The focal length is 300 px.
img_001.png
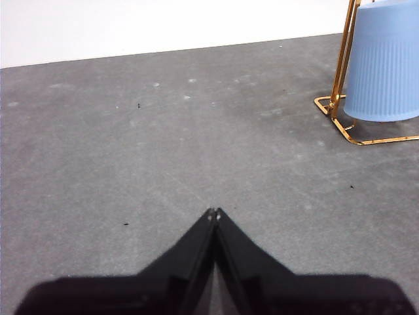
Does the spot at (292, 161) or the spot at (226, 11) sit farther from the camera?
the spot at (226, 11)

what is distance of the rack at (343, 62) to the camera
~37.0 centimeters

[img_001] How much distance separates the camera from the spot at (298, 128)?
~38.8 centimeters

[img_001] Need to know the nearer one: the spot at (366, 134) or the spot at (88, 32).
the spot at (366, 134)

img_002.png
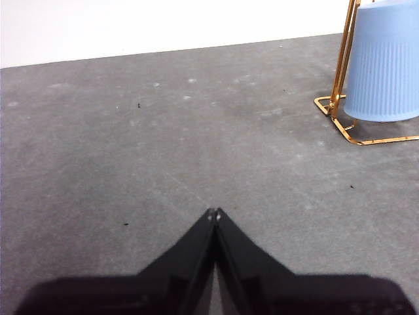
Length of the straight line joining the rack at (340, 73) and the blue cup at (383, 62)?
~9.1 centimeters

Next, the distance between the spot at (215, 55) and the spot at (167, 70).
~12.4 centimeters

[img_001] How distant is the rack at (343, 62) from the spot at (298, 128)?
~9.6 centimeters

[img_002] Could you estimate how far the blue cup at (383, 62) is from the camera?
~28.6 centimeters

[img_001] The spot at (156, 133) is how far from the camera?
~39.5 centimeters

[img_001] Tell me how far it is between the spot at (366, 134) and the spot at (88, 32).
~58.5 centimeters

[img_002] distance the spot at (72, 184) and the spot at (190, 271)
~27.8 centimeters

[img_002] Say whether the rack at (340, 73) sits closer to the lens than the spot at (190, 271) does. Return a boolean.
false

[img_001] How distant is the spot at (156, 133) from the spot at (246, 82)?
~20.7 centimeters

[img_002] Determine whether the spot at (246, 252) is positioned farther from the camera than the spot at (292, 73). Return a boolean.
false

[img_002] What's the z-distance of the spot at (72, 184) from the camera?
~31.8 centimeters

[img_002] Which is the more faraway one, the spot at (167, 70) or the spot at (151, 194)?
the spot at (167, 70)

